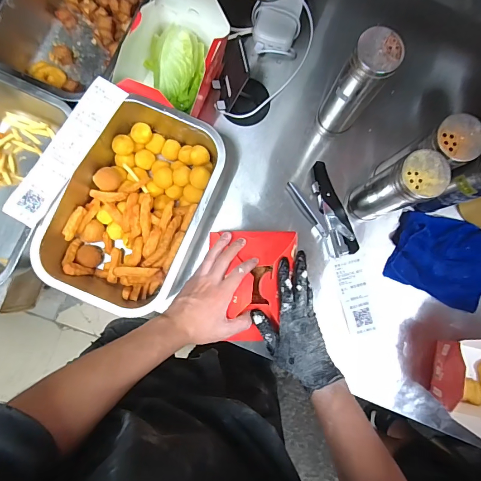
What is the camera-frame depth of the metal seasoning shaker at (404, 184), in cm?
50.9
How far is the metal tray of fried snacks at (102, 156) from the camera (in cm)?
54.8
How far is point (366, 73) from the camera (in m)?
0.499
